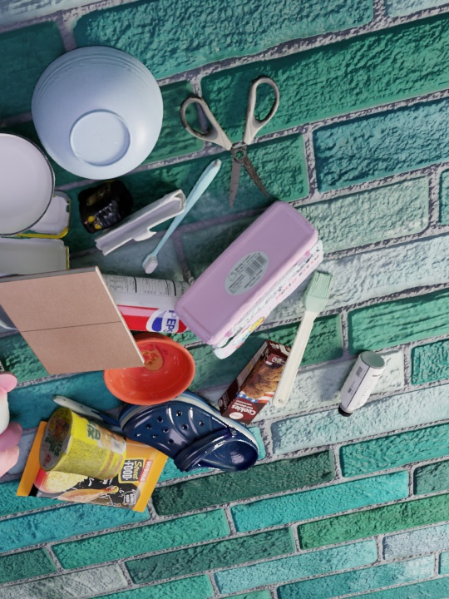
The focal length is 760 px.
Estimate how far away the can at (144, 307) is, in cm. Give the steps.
Edge pixels: (104, 280), (186, 286)
Real size: about 10.9 cm
Size in pixels = sqrt((186 - 104)^2 + (286 - 280)^2) = 82 px
Depth = focal length * real size / size in pixels = 760 * 10.9 / 82 = 101.0 cm
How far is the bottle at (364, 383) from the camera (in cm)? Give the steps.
Edge pixels: (376, 352), (342, 415)
Real size: about 10.9 cm
Size in pixels = sqrt((376 - 342)^2 + (415 - 352)^2) = 72 px
Depth = focal length * real size / size in pixels = 760 * 10.9 / 72 = 115.1 cm
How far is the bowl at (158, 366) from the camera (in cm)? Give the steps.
Edge pixels: (103, 370), (195, 370)
Real size: about 13.1 cm
Size in pixels = 195 - 103 = 92 px
Depth = focal length * real size / size in pixels = 760 * 13.1 / 92 = 108.2 cm
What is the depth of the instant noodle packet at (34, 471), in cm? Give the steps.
Edge pixels: (28, 456), (156, 485)
Real size: about 21.3 cm
Size in pixels = sqrt((156 - 28)^2 + (485 - 456)^2) = 131 px
Depth = focal length * real size / size in pixels = 760 * 21.3 / 131 = 123.6 cm
